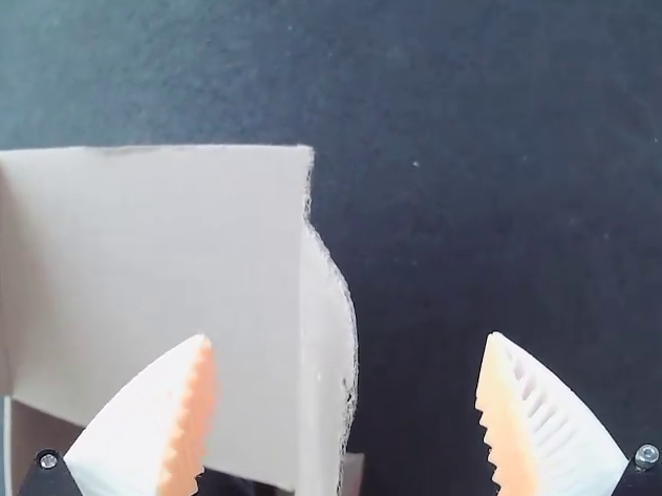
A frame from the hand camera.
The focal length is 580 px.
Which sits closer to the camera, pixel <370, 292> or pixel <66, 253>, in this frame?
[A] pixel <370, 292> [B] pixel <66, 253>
B
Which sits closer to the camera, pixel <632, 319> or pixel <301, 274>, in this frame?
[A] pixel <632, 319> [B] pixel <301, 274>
B
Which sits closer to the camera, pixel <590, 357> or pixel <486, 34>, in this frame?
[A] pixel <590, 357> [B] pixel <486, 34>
A
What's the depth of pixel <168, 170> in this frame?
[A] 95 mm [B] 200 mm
B
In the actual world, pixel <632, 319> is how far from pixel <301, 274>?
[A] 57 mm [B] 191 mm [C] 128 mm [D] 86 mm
B
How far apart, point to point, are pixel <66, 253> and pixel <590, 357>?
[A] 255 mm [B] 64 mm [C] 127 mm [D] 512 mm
A
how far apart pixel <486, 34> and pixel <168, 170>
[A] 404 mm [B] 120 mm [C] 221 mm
C
